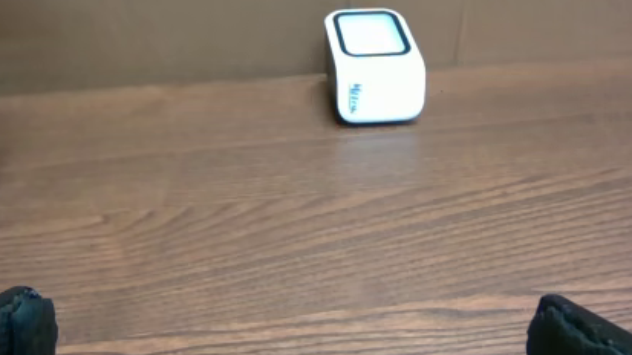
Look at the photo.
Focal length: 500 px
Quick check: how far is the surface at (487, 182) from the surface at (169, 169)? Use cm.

27.7 centimeters.

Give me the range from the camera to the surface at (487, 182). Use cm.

43.2 centimeters.

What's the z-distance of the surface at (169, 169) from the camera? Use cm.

44.1 centimeters.

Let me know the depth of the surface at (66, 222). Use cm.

37.8 centimeters.

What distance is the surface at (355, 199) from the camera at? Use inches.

16.1 inches.

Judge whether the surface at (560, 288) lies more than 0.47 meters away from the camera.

No.

